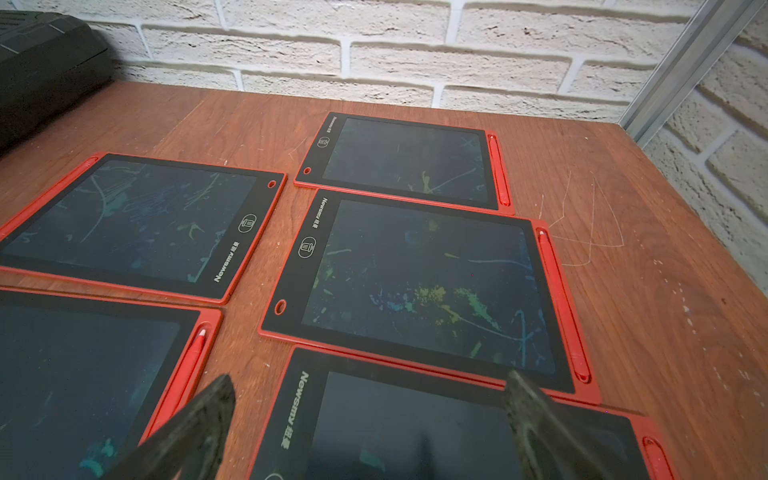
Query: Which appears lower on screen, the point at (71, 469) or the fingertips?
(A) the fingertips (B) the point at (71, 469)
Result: (B) the point at (71, 469)
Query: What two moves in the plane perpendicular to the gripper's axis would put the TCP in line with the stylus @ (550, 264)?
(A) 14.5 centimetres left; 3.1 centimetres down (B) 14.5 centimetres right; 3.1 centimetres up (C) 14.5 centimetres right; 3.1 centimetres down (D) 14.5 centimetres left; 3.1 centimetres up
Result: (C) 14.5 centimetres right; 3.1 centimetres down
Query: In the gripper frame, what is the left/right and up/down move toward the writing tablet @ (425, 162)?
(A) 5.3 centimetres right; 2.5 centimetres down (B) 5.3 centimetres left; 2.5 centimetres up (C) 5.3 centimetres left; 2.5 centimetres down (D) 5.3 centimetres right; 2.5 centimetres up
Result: (D) 5.3 centimetres right; 2.5 centimetres up
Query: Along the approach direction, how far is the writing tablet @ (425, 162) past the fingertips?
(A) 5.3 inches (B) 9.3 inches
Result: (B) 9.3 inches
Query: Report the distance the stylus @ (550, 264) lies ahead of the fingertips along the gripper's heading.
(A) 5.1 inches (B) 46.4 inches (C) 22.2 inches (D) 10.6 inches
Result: (A) 5.1 inches
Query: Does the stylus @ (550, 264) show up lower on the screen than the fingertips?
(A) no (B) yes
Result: (A) no
